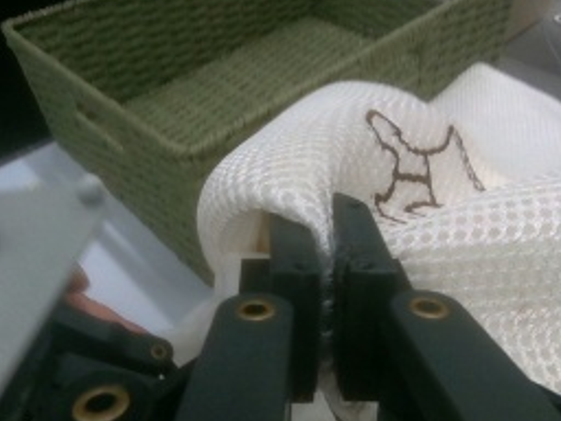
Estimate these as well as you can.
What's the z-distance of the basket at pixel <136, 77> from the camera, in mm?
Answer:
475 millimetres, roughly.
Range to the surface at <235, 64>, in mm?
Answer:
Looks like 525 millimetres.
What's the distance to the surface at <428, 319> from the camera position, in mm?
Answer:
It's about 70 millimetres away.
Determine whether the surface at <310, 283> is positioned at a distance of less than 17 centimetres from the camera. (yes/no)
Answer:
Yes
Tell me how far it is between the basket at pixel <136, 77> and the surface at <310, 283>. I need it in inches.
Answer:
~18 inches
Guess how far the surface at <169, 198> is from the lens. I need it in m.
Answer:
Roughly 0.30 metres.
